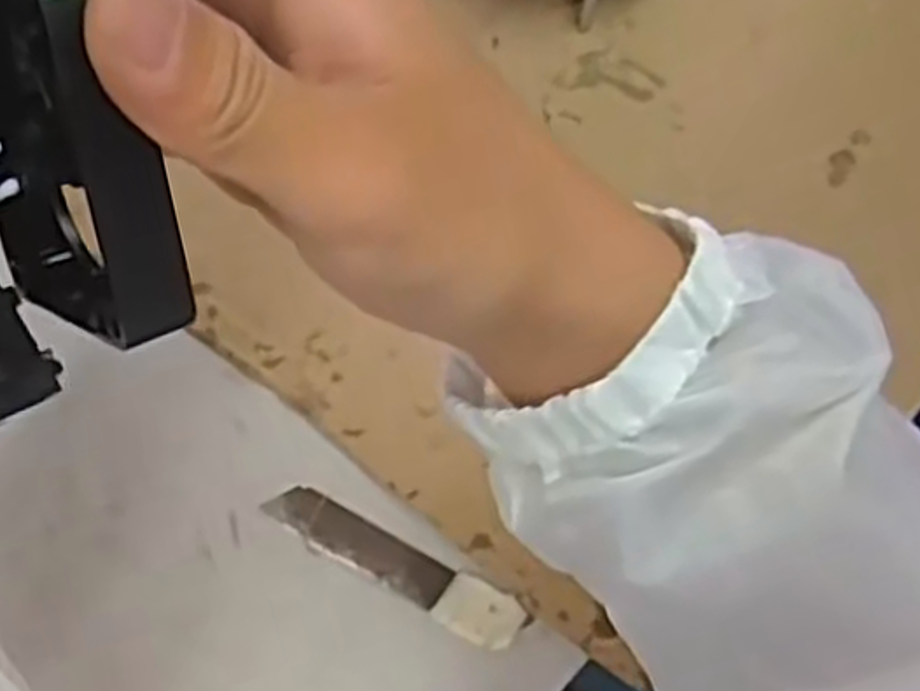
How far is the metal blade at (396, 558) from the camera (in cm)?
43.2
